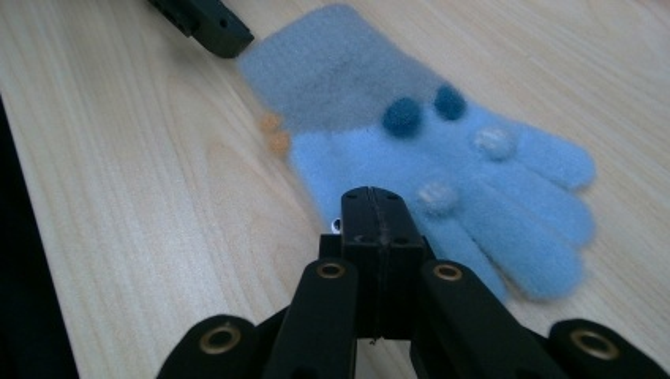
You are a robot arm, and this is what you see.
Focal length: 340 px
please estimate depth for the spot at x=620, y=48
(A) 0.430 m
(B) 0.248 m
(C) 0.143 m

C

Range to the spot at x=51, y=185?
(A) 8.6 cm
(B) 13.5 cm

B

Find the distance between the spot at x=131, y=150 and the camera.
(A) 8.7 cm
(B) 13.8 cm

B

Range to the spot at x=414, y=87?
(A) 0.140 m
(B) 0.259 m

A

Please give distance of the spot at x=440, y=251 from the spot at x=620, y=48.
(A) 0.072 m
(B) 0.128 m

B

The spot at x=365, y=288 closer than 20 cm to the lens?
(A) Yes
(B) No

A

